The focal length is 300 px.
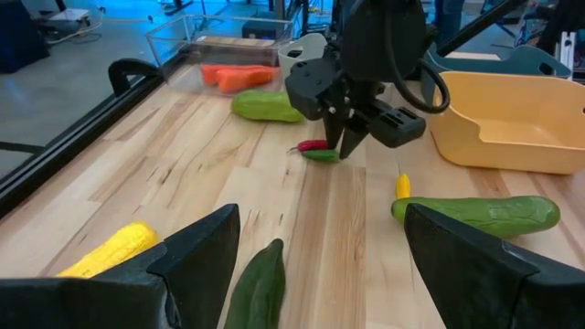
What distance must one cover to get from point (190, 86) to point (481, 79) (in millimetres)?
496

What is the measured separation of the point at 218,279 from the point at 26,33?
3802 millimetres

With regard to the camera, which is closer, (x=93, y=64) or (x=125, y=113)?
(x=125, y=113)

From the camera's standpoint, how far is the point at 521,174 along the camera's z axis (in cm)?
38.8

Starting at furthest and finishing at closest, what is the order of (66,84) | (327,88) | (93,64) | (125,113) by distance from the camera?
(93,64) → (66,84) → (125,113) → (327,88)

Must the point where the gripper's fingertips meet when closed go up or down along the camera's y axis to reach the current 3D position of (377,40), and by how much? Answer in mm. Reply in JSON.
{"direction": "up", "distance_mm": 113}

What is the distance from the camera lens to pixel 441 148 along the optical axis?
1.347 ft

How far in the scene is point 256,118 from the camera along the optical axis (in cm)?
47.7

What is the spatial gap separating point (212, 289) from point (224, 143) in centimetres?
37.5

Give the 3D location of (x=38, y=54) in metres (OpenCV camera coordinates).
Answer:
(-2.482, -1.097, 2.835)

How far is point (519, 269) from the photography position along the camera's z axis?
0.060m

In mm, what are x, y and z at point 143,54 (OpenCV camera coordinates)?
(-1544, -1149, 2977)

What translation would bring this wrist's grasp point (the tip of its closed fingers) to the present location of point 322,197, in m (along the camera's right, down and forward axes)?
(0.022, 0.017, 0.247)

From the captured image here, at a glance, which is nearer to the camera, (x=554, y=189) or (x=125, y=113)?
(x=554, y=189)

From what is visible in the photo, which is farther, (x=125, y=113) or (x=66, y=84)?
(x=66, y=84)

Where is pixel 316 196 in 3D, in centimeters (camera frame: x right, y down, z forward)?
(2.6, 3.5, 35.8)

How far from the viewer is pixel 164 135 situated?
0.454 m

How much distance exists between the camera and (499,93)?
1.475 feet

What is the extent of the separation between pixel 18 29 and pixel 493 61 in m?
3.681

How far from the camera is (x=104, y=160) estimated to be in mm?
407

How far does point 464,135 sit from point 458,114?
0.029 m

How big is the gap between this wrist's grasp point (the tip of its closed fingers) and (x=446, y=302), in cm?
4.6

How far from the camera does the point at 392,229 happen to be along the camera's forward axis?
1.054 feet

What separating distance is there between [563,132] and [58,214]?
67.7 cm

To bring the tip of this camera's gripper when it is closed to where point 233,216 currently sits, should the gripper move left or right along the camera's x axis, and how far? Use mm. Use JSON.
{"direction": "left", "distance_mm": 31}

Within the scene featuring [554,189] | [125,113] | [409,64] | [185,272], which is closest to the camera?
[185,272]

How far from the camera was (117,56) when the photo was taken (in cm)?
292.8
